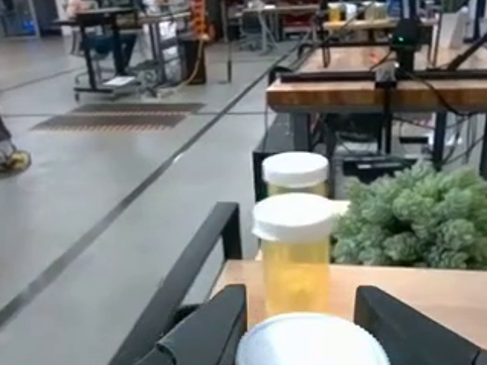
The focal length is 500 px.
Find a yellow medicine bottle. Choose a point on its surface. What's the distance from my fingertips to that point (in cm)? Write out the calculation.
Where the fingertips would meet: pixel (310, 310), depth ≈ 11.0 cm
Yellow medicine bottle: pixel (293, 214), depth ≈ 15.8 cm
Forward = object depth − fingertip depth = 15.8 − 11.0 = 4.8 cm
Right of the fingertips ≈ -0.1 cm
Down from the fingertips ≈ -2.2 cm
Straight-line distance = √(forward² + right² + down²) = √(4.8² + (-0.1)² + (-2.2)²) = 5.3 cm
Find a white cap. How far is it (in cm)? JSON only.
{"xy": [310, 362], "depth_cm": 8.3}
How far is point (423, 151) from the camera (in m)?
2.950
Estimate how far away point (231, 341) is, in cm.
7.9
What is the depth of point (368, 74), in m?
1.493
